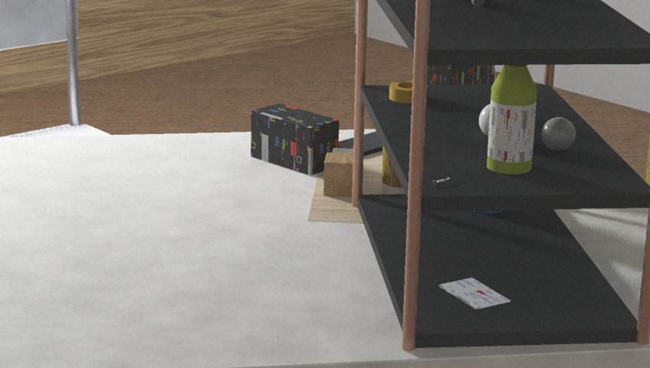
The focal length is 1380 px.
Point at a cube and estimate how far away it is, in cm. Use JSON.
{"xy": [338, 174], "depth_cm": 214.6}
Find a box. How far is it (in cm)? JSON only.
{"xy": [293, 137], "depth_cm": 225.8}
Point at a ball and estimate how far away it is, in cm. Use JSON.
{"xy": [558, 134], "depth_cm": 173.6}
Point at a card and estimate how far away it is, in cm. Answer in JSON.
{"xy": [474, 293], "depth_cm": 175.6}
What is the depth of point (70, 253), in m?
1.911
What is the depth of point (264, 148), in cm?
231.3
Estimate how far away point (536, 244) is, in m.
1.927
